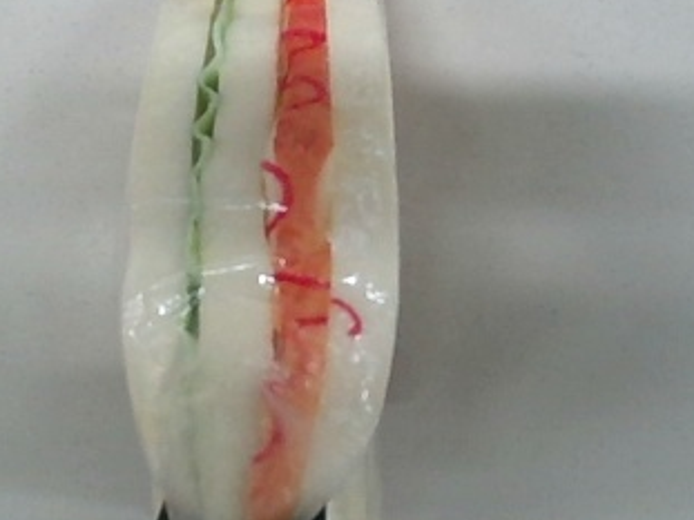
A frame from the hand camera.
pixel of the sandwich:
(262, 289)
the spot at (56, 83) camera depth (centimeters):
21.4
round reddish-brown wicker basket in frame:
no
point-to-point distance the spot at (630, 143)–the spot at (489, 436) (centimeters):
9.1
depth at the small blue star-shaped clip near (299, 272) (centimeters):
not found
